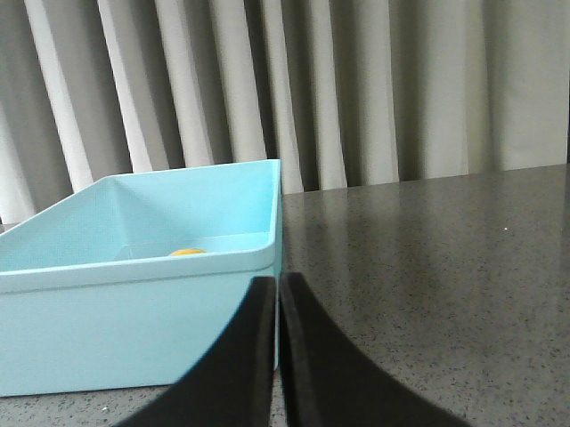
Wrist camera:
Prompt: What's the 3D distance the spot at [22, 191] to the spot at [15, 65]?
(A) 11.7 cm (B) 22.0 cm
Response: (B)

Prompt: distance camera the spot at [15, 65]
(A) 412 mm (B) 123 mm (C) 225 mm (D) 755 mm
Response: (D)

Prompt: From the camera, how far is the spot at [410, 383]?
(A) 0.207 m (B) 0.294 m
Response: (B)

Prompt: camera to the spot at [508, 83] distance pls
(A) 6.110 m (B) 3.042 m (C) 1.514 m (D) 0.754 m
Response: (D)

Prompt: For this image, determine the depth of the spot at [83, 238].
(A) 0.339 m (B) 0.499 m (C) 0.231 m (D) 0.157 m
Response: (B)

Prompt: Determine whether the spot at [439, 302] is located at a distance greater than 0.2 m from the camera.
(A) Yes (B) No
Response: (A)

